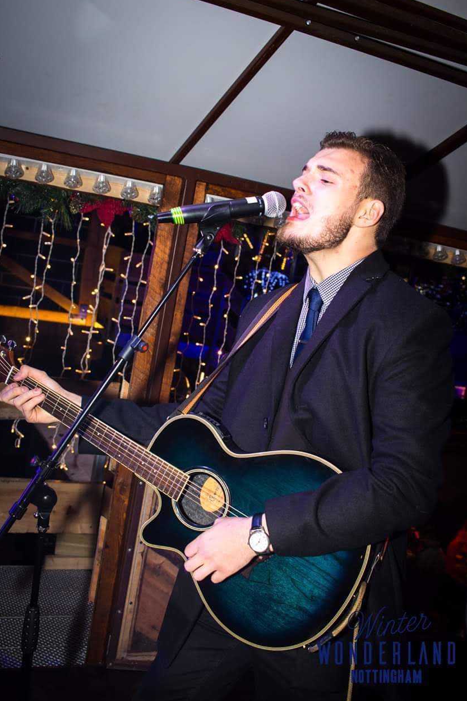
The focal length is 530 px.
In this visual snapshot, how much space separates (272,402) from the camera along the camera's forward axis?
197 cm

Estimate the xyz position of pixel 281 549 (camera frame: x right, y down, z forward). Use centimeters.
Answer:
(14, 58, 156)

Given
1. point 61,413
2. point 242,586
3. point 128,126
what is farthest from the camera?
point 128,126

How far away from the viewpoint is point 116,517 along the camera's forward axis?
3.52 metres

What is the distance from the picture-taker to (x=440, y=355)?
5.40 ft

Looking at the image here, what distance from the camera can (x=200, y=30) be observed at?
259 cm

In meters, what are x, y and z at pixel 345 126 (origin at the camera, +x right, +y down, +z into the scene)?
(0.68, -1.36, 3.21)

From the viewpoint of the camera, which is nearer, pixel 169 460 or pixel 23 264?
pixel 169 460

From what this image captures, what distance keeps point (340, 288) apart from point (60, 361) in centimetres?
731

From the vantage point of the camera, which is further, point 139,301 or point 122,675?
point 139,301

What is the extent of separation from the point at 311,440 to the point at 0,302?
7.82m

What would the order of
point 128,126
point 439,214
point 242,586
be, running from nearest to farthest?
point 242,586 < point 128,126 < point 439,214

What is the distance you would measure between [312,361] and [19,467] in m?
5.44

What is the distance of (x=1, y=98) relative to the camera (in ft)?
9.79

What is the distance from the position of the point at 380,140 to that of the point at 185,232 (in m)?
1.38

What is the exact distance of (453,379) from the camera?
66.2 inches

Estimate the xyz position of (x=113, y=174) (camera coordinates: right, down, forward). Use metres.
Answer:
(-0.78, -1.15, 3.46)

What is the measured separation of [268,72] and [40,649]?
3805 mm

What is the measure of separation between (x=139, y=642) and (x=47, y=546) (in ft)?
6.24

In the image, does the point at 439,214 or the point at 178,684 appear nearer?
the point at 178,684

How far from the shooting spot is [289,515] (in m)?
1.55

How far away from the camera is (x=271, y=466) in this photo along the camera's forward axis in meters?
1.79

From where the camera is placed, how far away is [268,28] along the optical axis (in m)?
2.58
